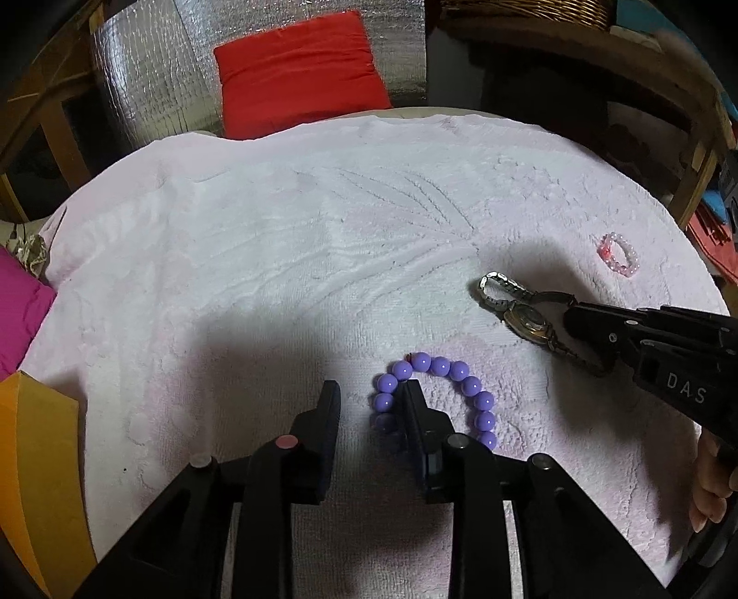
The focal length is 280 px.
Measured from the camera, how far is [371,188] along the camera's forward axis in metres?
0.228

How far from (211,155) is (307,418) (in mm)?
451

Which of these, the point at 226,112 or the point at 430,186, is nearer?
the point at 430,186

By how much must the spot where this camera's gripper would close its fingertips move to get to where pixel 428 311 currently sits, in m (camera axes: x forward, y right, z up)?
(0.016, 0.032, 0.037)

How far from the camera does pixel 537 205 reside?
0.207 meters

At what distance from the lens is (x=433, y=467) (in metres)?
0.072

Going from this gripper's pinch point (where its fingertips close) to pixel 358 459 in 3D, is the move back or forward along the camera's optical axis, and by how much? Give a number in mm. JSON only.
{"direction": "back", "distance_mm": 21}

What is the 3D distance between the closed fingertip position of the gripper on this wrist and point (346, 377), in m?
0.012

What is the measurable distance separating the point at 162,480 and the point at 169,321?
4.18 inches

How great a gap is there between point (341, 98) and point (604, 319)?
0.655 meters

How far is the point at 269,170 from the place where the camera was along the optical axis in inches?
11.16

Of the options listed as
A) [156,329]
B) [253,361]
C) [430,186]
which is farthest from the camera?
[430,186]

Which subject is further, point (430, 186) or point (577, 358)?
point (430, 186)

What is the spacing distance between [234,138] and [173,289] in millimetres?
507

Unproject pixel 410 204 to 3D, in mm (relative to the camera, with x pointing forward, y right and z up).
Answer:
(208, 33, 87)

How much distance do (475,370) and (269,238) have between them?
0.169 meters

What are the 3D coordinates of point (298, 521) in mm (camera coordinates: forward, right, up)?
(95, -30, -87)

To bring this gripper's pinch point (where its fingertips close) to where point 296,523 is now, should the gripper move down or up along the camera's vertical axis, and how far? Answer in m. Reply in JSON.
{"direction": "down", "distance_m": 0.053}

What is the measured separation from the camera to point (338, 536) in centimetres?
9.1

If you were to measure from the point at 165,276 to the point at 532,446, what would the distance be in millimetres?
277

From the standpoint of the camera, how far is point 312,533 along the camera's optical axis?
92 mm

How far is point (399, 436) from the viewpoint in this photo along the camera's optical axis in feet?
0.372

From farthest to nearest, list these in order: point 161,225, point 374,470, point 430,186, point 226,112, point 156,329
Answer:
point 226,112 > point 161,225 > point 430,186 > point 156,329 > point 374,470

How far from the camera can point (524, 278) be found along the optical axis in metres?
0.159

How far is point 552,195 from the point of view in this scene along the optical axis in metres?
0.217

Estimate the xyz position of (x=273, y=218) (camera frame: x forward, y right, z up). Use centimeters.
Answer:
(21.7, -7.9, 8.1)

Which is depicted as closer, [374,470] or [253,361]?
[374,470]
